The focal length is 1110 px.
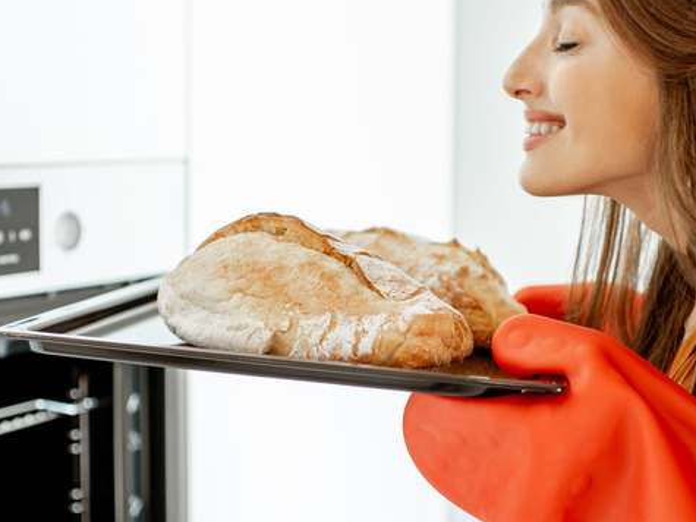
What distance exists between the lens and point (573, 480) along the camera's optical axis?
29.5 inches

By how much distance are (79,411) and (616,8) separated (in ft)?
2.61

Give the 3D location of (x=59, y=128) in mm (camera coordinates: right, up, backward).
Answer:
(-311, 143, -1204)

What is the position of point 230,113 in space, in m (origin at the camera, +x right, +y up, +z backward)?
(-0.15, 0.19, -1.43)

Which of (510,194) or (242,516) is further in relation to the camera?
(510,194)

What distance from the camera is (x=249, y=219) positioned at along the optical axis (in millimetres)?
914

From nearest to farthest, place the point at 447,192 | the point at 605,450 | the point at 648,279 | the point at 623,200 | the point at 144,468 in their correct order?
the point at 605,450, the point at 623,200, the point at 648,279, the point at 144,468, the point at 447,192

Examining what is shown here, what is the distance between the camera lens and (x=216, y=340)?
0.82 meters

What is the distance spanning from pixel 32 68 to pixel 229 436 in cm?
55

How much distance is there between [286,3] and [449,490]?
0.87m

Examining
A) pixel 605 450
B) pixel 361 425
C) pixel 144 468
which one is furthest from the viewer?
pixel 361 425

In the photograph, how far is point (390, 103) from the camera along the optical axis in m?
1.82

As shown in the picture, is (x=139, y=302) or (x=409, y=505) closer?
(x=139, y=302)

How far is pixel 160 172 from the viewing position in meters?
1.33

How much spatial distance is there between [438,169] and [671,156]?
119 centimetres

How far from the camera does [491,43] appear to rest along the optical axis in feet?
6.83

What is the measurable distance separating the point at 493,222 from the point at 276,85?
735 mm

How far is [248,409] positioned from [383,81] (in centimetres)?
60

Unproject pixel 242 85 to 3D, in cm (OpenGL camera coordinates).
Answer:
(-14, 23, -144)

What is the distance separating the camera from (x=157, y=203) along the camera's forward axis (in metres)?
1.33

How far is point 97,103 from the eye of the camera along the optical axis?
4.07 ft

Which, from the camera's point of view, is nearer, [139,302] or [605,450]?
[605,450]

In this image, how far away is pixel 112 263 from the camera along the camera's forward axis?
1.28m
